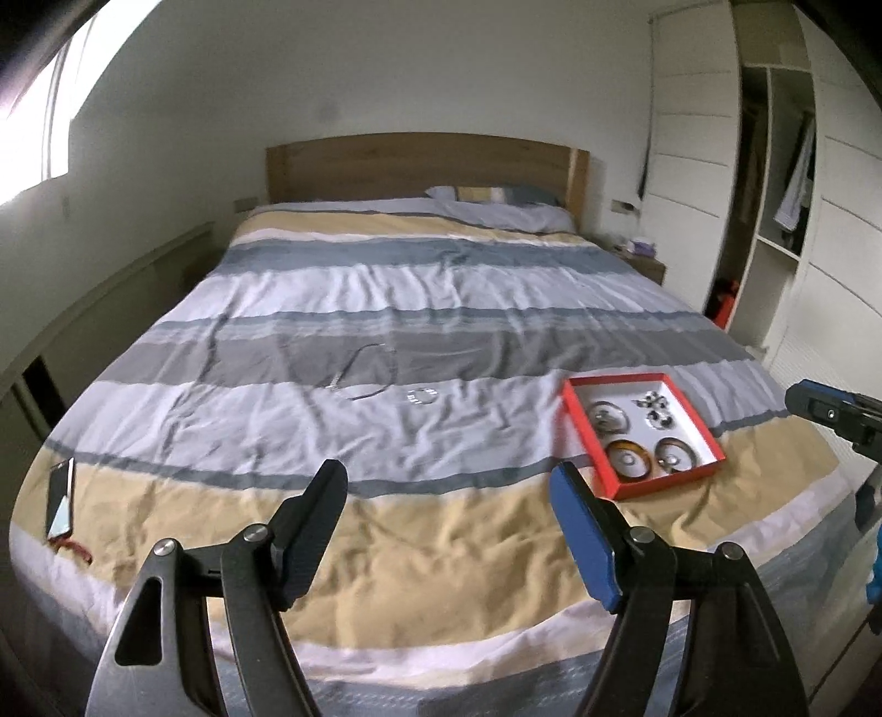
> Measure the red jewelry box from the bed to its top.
around 0.03 meters
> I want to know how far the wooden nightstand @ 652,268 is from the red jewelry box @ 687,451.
around 1.72 meters
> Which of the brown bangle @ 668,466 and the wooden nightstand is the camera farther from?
the wooden nightstand
